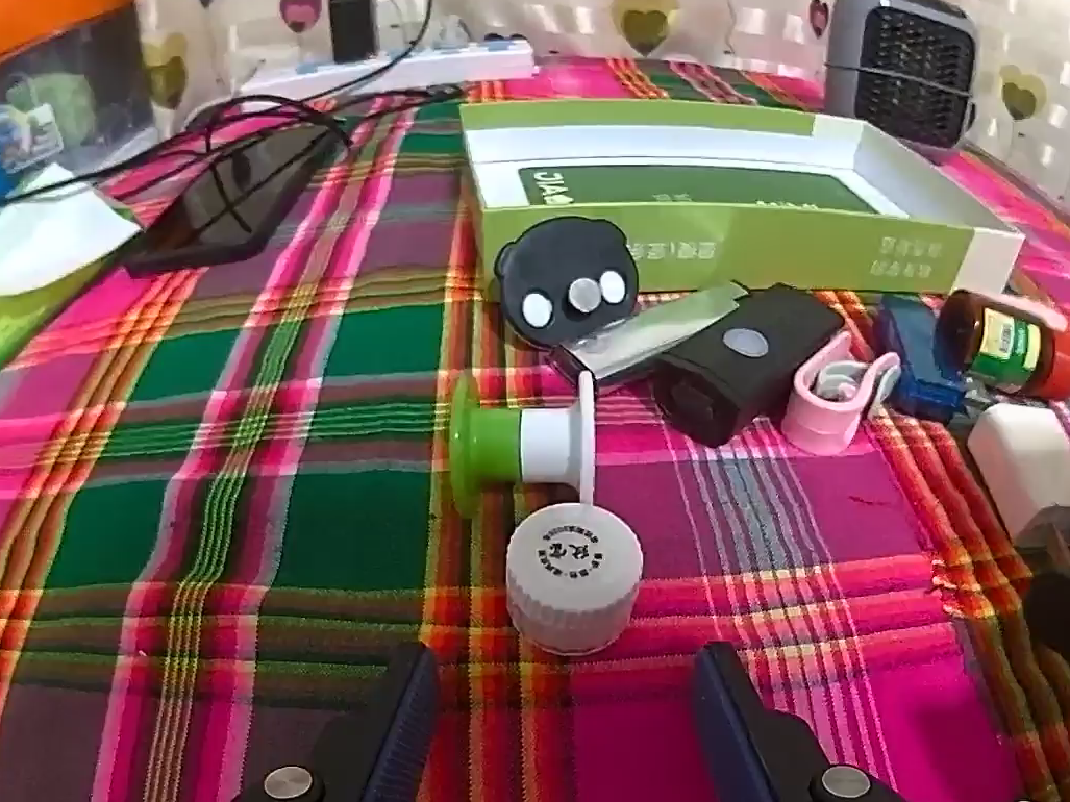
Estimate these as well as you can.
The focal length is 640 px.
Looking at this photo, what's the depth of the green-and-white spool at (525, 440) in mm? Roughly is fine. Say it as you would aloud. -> one hundred forty millimetres
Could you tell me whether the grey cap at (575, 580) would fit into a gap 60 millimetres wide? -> yes
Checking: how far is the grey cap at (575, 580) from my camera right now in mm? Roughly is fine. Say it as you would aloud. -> one hundred twenty millimetres
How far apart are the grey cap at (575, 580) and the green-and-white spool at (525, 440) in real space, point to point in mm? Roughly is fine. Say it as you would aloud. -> thirty-six millimetres
